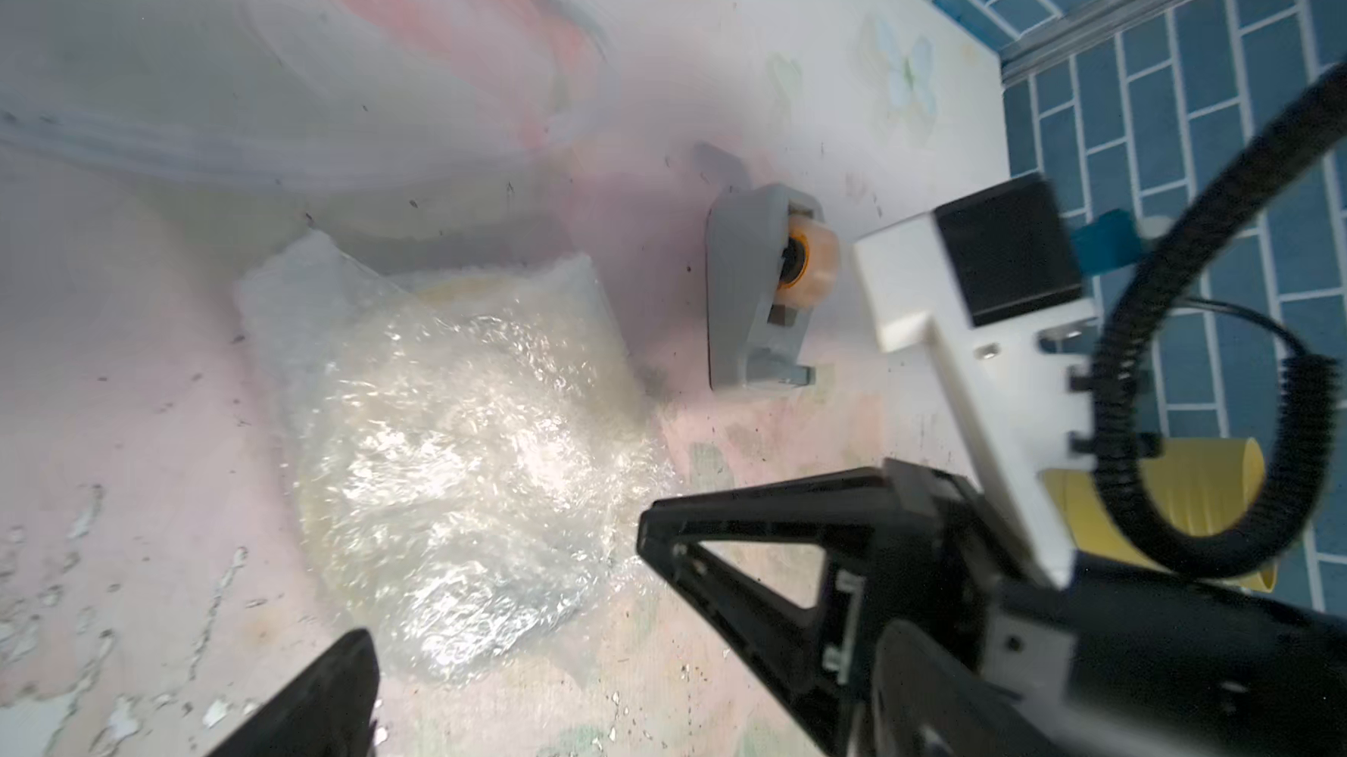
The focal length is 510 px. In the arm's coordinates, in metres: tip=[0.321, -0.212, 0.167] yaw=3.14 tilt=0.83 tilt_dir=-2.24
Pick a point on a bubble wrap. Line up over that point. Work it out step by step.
Bubble wrap: at (475, 451)
Going straight down, the gripper lands at: (444, 500)
Error right in the picture: about 0.013 m
Error up in the picture: about 0.018 m
Picture right, in the arm's axes = (cos(yaw), sin(yaw)) = (cos(3.14), sin(3.14)) = (-1.000, 0.002)
Picture up, in the arm's axes = (-sin(yaw), cos(yaw)) = (-0.002, -1.000)
Move = error right * picture right + error up * picture up = 0.013 * (-1.000, 0.002) + 0.018 * (-0.002, -1.000) = (-0.013, -0.018) m
Target = tip + move = (0.321, -0.212) + (-0.013, -0.018) = (0.308, -0.230) m
Distance to move = sqrt((-0.013)^2 + (-0.018)^2) = 0.022 m
Lined up already (within 0.02 m)? 0.022 >= 0.02, so no
